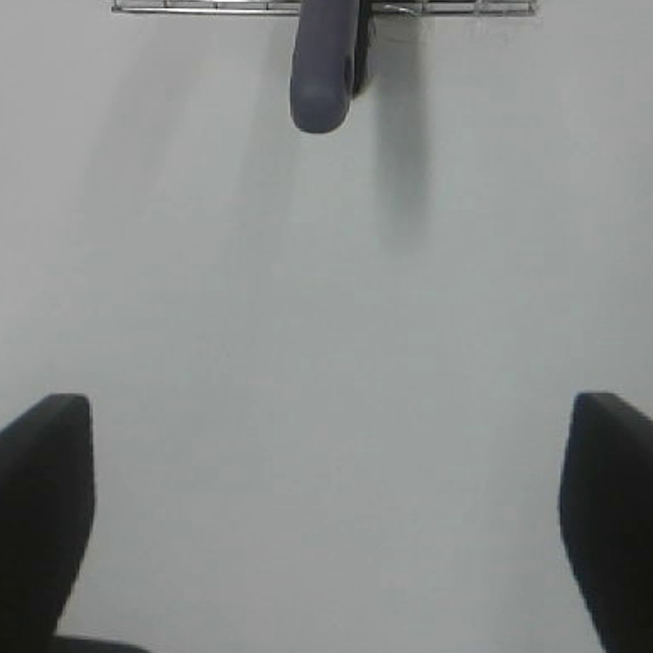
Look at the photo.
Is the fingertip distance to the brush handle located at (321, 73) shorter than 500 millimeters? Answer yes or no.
yes
